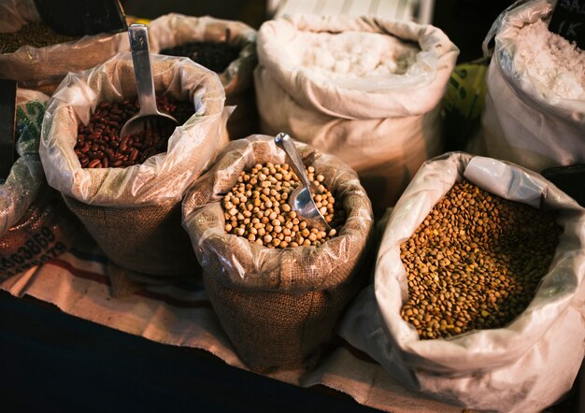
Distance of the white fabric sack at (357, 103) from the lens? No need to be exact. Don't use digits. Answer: Eighty-eight centimetres
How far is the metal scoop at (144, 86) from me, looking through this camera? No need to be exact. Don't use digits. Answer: Eighty-six centimetres
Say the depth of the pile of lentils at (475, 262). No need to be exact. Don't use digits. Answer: Eighty-one centimetres
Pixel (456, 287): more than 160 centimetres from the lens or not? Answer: No
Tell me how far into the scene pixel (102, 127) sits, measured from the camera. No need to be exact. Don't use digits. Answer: Eighty-nine centimetres
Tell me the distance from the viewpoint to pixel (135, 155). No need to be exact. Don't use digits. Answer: Eighty-five centimetres
